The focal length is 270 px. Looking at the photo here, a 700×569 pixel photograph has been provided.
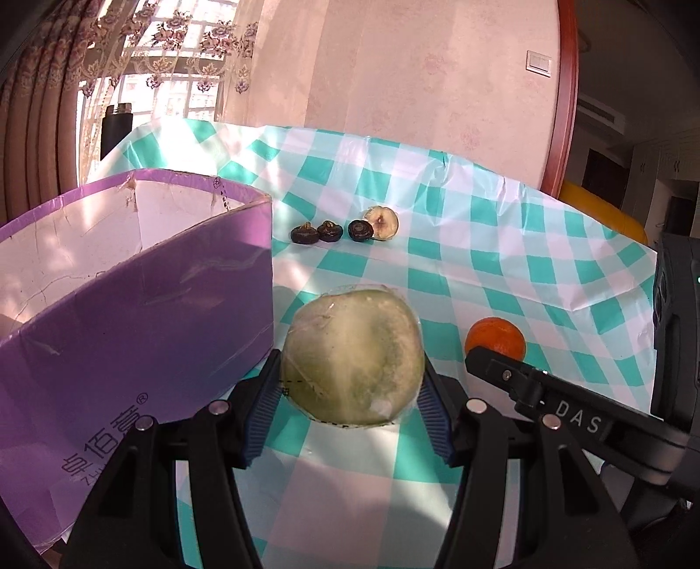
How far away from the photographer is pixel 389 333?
0.10 m

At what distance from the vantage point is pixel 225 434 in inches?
2.53

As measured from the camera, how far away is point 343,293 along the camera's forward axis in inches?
4.29

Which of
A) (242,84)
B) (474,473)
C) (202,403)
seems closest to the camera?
(474,473)

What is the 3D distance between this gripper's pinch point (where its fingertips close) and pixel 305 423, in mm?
62

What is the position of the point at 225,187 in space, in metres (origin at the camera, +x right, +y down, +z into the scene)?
(-0.095, -0.077, 0.181)

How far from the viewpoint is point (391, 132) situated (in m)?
0.87

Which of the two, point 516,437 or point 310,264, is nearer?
point 516,437

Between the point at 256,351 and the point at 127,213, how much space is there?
0.24 meters

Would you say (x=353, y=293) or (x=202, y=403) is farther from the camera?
(x=202, y=403)

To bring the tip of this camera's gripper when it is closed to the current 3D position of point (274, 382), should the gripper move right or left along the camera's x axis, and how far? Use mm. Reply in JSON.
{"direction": "left", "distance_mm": 28}

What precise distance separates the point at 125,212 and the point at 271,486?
1.049 ft

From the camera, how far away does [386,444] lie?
0.15m

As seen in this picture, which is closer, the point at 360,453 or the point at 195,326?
the point at 195,326

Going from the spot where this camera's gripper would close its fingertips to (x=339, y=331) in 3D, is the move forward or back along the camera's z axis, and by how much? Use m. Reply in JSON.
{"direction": "back", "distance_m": 0.029}

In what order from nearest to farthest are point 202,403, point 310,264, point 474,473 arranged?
point 474,473
point 202,403
point 310,264

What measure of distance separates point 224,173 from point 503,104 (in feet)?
2.76

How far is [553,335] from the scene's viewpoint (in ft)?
0.90

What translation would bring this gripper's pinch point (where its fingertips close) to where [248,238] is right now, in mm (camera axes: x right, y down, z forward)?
(-53, -61, 4)

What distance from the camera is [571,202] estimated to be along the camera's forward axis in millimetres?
983

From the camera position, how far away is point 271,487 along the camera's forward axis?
4.44 inches

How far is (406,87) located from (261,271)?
3.191 ft

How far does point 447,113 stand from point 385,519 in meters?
1.00

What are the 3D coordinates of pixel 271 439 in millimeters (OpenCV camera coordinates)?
(-48, 91, 140)

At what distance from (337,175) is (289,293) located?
29.2cm

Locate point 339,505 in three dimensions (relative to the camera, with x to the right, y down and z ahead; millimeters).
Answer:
(-6, 116, 110)

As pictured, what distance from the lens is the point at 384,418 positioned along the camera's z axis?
0.288ft
